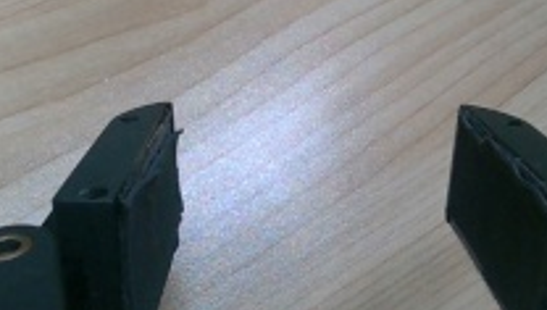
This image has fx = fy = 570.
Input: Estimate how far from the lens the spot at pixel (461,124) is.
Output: ~10.3 centimetres.
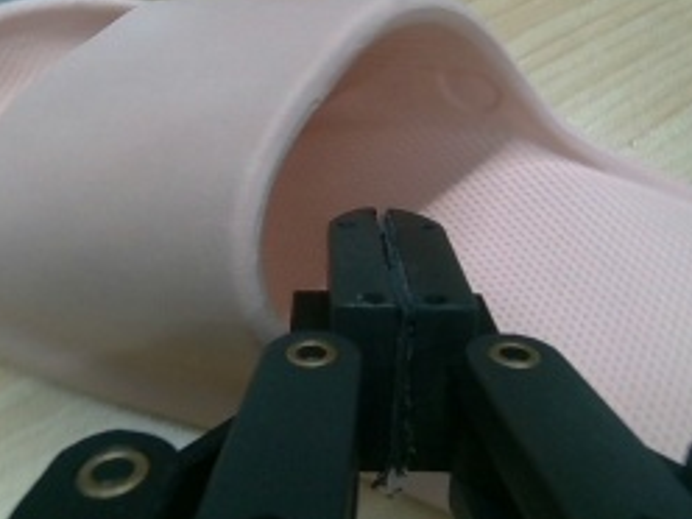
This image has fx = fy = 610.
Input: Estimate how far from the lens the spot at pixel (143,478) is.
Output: ~5.9 centimetres.
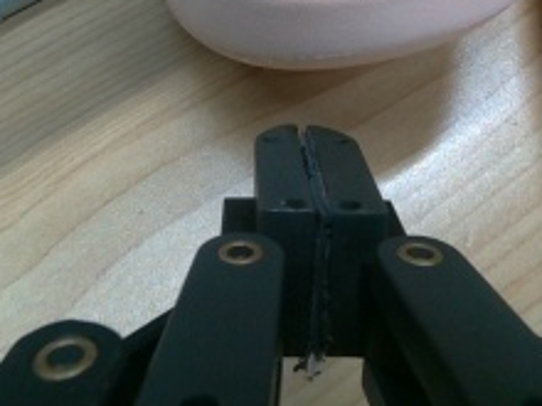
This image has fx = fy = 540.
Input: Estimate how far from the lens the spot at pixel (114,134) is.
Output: ~13.9 centimetres.
